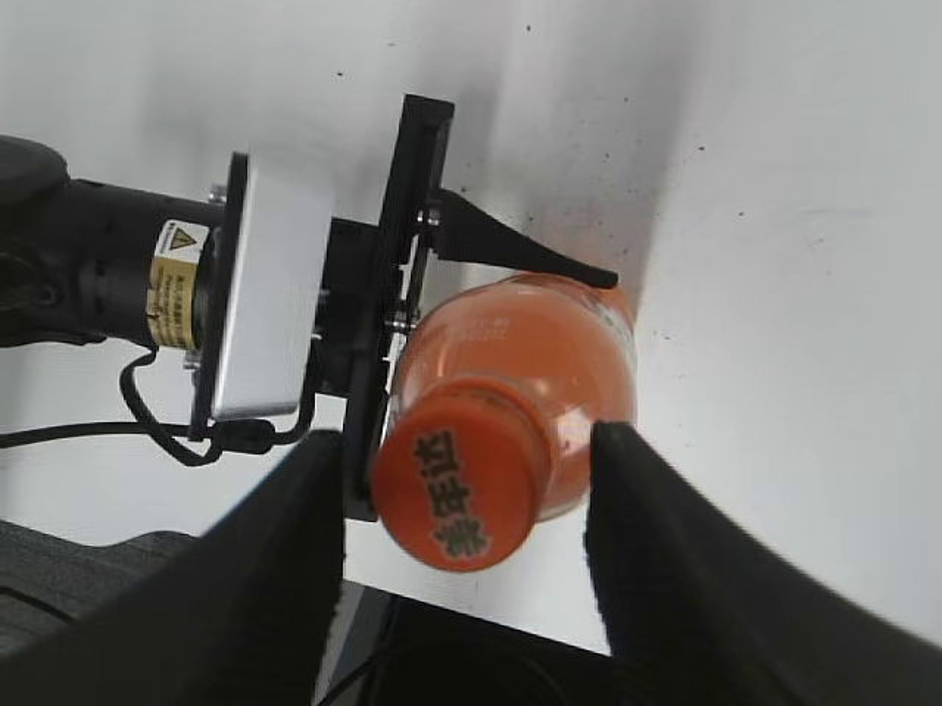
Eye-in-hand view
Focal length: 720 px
In terms of the image's left and right, which way does the bottle go to reach the label?
left
When the orange cap located at (462, 464) is moved to the label, does it go right or left in the photo?
left
i need to know: does the orange cap located at (462, 464) go farther from the camera or closer to the camera when it's moved to the label?
farther
Vertically in the image, from the orange cap located at (462, 464) to the label: up or down?
up
I'm curious, is the orange cap located at (462, 464) wider than 12 mm?
yes
